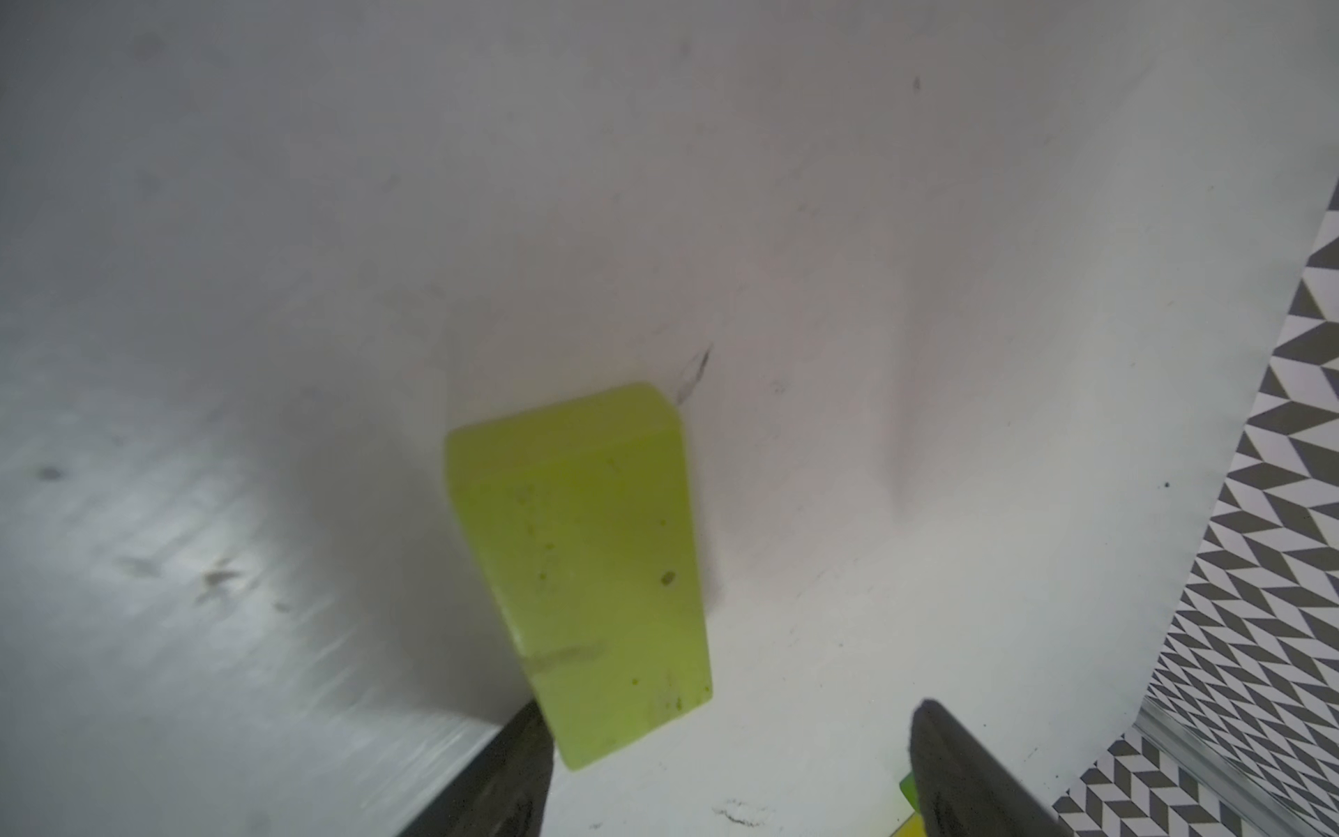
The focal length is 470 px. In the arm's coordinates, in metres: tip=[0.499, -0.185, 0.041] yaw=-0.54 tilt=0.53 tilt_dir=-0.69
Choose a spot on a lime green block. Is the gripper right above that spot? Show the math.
Lime green block: pixel (579, 566)
Going straight down, the gripper lands at: (702, 703)
Error right in the picture ≈ -0.020 m
Error up in the picture ≈ 0.044 m
Picture right, in the arm's axes = (cos(yaw), sin(yaw)) = (cos(-0.54), sin(-0.54)) = (0.858, -0.514)
Picture up, in the arm's axes = (-sin(yaw), cos(yaw)) = (0.514, 0.858)
Move = error right · picture right + error up · picture up = -0.020 · (0.858, -0.514) + 0.044 · (0.514, 0.858) = (0.005, 0.048) m
Goal = tip + move = (0.499, -0.185) + (0.005, 0.048) = (0.504, -0.137) m
Distance to move = √(0.005² + 0.048²) = 0.048 m
Lined up (within 0.02 m)? 0.048 ≥ 0.02, so no
